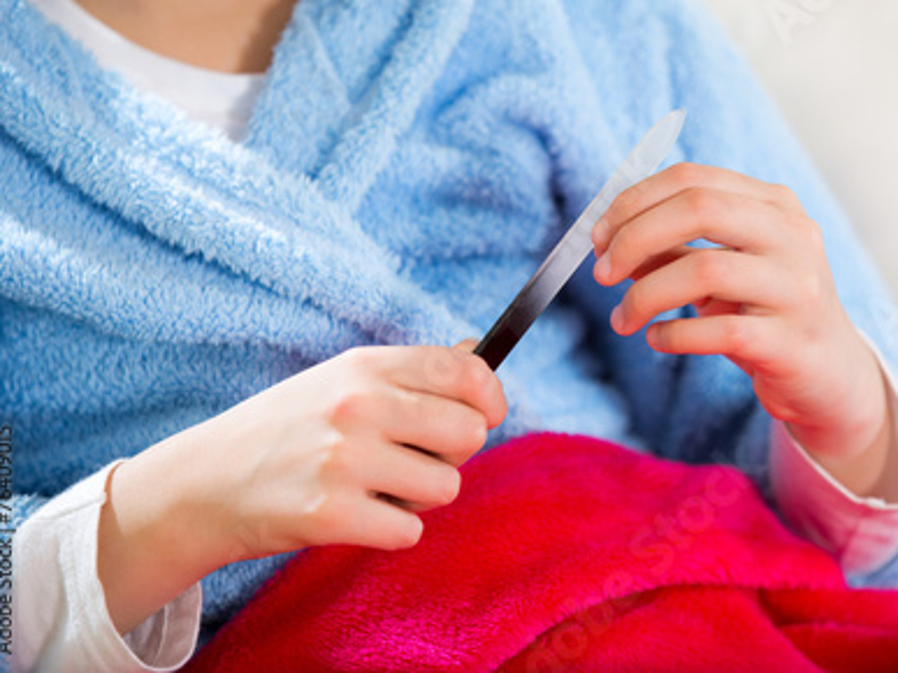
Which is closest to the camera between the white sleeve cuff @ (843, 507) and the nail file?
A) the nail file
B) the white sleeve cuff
A
